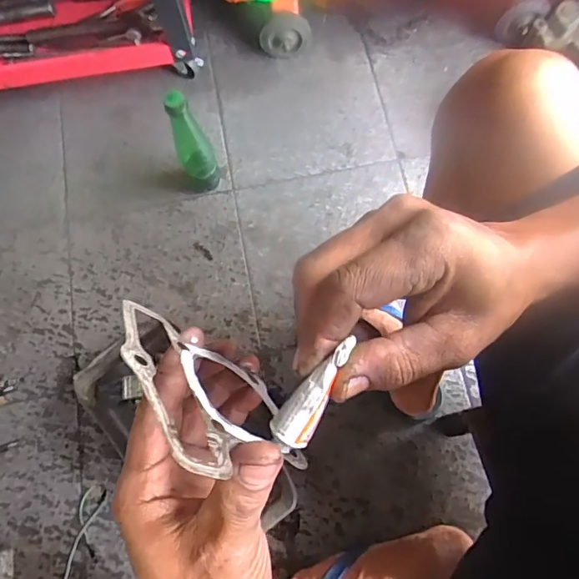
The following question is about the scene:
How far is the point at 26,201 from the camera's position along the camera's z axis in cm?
87.1

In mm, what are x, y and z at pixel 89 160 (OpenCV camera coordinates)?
(-370, -239, 894)

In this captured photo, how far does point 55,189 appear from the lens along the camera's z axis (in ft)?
2.86

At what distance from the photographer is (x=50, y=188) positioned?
0.88 metres

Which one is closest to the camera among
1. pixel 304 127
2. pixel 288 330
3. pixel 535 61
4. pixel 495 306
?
pixel 495 306

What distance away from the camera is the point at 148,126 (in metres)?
0.89

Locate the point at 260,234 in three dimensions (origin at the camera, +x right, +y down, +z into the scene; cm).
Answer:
(-4.9, -9.5, 82.4)

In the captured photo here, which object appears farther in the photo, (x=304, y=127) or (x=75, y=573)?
(x=304, y=127)

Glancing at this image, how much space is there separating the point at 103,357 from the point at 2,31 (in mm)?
649

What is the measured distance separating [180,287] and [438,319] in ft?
2.11

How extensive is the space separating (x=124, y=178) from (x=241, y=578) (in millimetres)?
796

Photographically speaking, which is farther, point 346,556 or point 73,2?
point 73,2

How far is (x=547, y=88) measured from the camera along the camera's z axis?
38.9 cm

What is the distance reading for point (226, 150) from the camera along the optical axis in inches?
34.58

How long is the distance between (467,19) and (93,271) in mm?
812

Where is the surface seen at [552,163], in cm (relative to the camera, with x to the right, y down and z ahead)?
(21.9, -10.4, 40.2)

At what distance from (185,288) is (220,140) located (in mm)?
286

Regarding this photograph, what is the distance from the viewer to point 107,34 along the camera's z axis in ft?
2.78

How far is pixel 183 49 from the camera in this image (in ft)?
2.75

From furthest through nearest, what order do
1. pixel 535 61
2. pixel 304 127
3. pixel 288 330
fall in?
1. pixel 304 127
2. pixel 288 330
3. pixel 535 61

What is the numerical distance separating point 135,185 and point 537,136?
26.85 inches

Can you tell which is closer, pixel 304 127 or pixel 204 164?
pixel 204 164

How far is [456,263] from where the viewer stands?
7.75 inches
